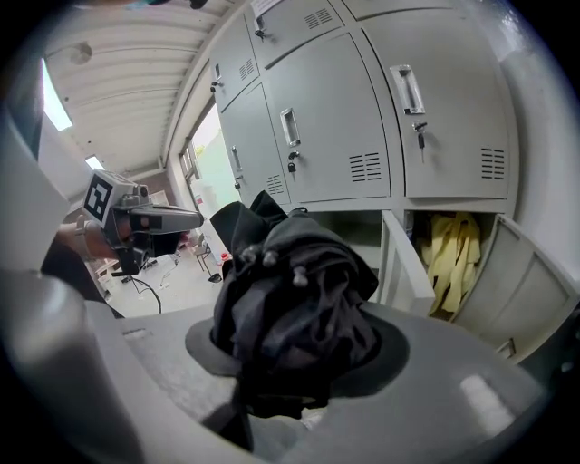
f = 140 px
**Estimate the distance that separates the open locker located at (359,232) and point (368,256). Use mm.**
roughly 214 mm

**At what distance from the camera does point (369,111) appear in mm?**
roughly 216 mm

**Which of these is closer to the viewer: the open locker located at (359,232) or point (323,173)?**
point (323,173)

